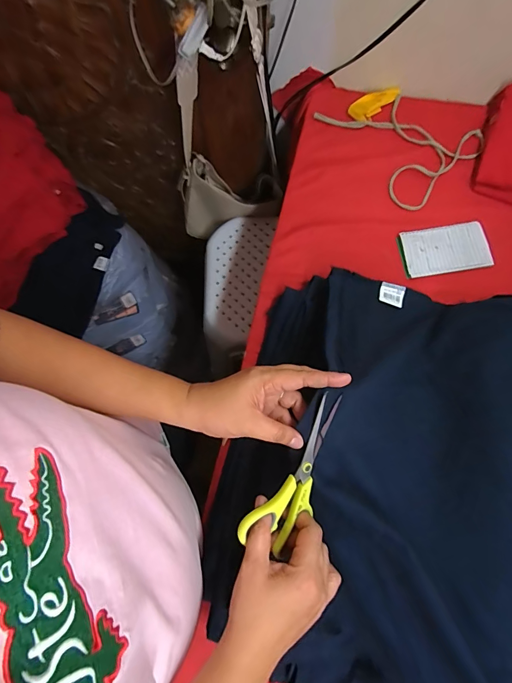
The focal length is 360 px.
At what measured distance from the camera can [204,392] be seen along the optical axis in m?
0.377

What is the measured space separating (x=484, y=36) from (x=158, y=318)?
95.7 centimetres

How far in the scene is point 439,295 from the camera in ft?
1.950

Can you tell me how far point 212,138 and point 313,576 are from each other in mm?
868

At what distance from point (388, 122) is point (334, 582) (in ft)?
2.498

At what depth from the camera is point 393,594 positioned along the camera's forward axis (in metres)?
0.389

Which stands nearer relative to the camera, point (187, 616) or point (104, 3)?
point (187, 616)

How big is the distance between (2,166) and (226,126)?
466 mm

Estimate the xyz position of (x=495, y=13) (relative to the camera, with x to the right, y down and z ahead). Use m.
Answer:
(0.378, -0.519, 0.573)

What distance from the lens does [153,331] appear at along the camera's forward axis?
110.8 cm

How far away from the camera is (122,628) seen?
0.768 feet

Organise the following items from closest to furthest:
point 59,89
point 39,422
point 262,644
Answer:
point 39,422
point 262,644
point 59,89

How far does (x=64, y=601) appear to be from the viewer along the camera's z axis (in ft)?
0.686

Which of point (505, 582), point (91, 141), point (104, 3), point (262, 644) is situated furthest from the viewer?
point (91, 141)

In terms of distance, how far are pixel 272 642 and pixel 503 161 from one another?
0.759 m

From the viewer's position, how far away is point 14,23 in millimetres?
631

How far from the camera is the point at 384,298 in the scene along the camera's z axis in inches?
20.32

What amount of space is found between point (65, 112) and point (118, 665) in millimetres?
960

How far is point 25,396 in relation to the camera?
0.853ft

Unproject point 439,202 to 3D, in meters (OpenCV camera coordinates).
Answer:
(0.323, -0.245, 0.637)

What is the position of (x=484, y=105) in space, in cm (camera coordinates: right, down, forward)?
(43.5, -45.0, 69.0)

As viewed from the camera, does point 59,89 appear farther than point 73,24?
Yes

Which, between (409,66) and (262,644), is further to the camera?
(409,66)
